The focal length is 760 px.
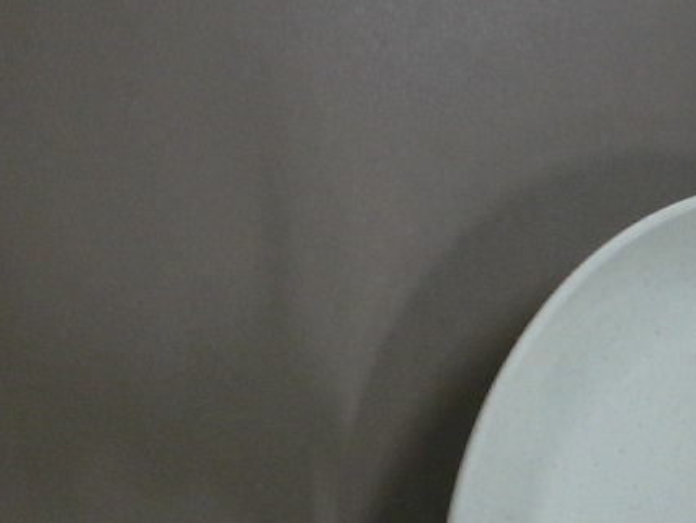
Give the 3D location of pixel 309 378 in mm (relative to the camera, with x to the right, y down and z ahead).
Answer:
(-9, 27, 179)

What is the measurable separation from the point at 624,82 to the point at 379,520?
0.14 m

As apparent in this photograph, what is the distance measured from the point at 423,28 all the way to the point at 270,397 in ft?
0.33

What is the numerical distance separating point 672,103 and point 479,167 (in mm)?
67

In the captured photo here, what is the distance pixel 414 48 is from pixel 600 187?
0.211ft

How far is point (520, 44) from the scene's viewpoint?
0.20 metres

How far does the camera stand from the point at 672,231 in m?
0.19

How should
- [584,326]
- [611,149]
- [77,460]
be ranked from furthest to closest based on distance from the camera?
[611,149], [584,326], [77,460]

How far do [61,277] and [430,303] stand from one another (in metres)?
0.09

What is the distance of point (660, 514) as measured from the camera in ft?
0.63

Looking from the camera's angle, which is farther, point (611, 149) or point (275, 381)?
point (611, 149)

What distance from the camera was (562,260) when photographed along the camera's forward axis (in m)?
0.20

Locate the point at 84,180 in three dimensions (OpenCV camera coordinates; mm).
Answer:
(-58, -18, 171)

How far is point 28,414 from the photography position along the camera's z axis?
0.538ft

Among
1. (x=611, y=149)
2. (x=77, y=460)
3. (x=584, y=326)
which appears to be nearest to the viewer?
(x=77, y=460)

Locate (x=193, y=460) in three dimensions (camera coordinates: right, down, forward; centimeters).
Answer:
(-3.4, 4.3, 17.1)

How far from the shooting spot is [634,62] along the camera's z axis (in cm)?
21.4

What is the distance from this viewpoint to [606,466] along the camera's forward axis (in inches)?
7.45

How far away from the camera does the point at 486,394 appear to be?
190mm

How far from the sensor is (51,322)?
0.17 m

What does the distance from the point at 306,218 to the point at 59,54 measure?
0.218 ft

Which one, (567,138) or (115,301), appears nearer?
(115,301)

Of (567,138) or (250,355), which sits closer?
(250,355)
